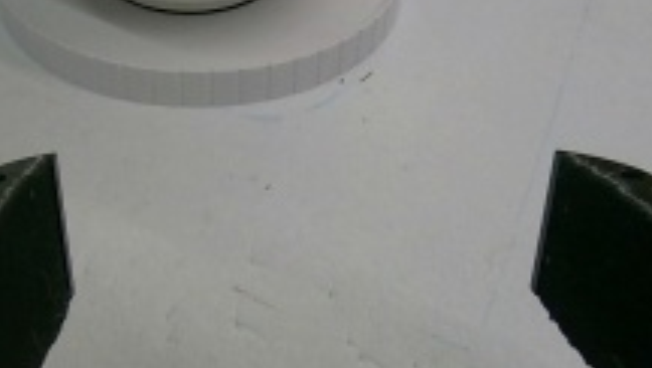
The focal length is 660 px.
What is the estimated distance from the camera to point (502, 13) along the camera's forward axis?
0.28m

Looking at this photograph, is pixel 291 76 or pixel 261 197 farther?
pixel 291 76

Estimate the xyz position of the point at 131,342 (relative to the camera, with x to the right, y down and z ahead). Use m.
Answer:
(-0.050, 0.041, 0.162)

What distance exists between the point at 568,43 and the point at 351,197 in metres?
0.13

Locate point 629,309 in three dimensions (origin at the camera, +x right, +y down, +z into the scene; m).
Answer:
(0.041, 0.017, 0.093)

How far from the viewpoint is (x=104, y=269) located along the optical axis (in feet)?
0.58

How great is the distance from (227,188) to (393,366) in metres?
0.07

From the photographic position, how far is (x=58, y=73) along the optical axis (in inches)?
9.06

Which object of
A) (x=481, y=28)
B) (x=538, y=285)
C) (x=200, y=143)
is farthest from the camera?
(x=481, y=28)

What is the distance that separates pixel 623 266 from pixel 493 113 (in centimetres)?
15.2

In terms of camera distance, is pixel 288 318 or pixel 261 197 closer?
pixel 288 318

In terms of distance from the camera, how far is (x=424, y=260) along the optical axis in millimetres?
192

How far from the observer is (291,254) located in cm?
18.8

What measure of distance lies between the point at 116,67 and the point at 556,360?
0.536 feet

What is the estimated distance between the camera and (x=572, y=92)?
0.25 m

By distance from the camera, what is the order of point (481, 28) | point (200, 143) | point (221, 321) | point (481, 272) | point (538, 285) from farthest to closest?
point (481, 28) > point (200, 143) > point (481, 272) > point (221, 321) > point (538, 285)

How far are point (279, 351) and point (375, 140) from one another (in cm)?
8.7

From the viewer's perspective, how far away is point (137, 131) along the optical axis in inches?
8.48

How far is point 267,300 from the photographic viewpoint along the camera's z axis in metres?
0.18

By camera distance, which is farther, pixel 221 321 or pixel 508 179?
pixel 508 179

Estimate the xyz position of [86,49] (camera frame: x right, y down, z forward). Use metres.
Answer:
(-0.083, -0.047, 0.223)

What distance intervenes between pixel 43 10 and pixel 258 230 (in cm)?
12.3

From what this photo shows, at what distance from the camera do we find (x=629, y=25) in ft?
0.95
